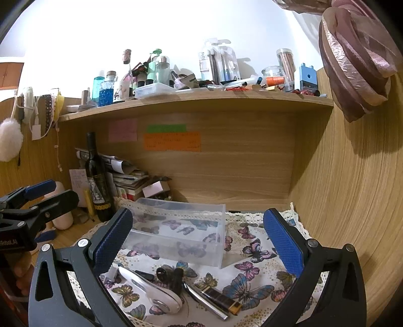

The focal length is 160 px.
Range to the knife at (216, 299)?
19.3 cm
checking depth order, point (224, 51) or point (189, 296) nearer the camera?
Point (189, 296)
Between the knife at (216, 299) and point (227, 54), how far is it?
61.3 cm
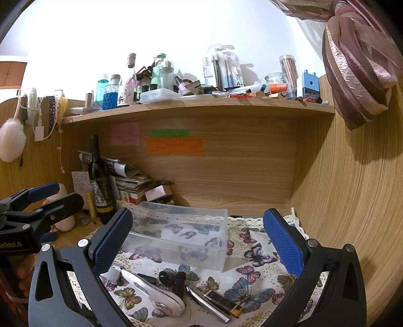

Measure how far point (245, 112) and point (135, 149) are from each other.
42.4 cm
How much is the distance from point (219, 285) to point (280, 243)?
25.0 cm
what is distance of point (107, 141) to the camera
58.5 cm
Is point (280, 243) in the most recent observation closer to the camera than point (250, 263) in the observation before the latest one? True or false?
True
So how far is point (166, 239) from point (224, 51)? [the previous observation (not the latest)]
53.6 cm
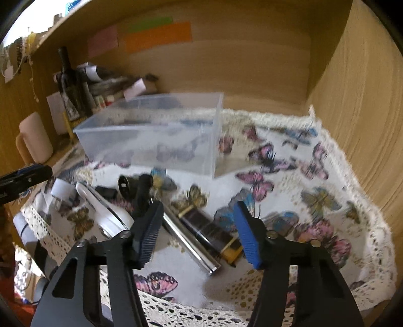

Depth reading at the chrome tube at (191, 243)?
13.4 cm
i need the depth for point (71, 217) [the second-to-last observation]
38.0 cm
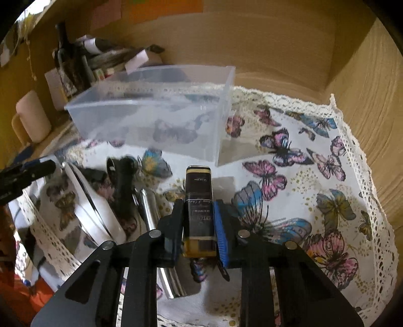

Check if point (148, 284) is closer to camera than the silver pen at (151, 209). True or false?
True
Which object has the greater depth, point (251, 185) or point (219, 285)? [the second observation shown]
Point (251, 185)
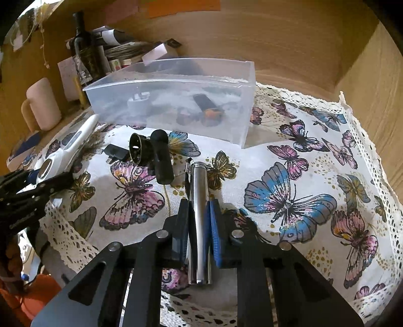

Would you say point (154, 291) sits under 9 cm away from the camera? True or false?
True
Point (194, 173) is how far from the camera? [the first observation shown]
53.9 cm
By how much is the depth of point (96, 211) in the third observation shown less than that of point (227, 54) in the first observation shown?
23.6 cm
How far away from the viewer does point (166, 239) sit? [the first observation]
28.1 cm
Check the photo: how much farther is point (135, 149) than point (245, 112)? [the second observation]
21.0 cm
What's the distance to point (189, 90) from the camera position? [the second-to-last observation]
31.6 cm
